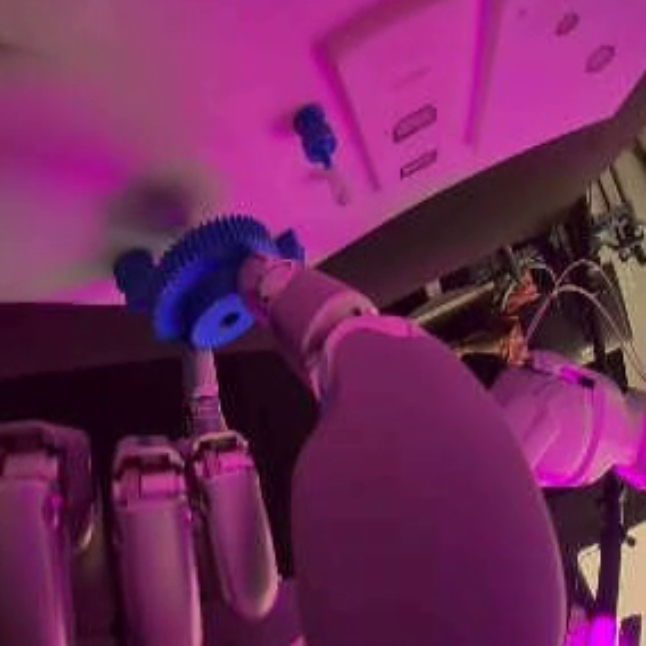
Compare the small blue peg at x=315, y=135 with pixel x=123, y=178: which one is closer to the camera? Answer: pixel x=123, y=178
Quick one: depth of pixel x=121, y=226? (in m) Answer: 0.121 m
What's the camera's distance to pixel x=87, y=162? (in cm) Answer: 8.5 cm
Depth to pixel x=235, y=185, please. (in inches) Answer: 5.6 in
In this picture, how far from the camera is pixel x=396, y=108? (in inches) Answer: 5.2 in
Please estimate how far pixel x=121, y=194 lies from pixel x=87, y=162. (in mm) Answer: 22 mm
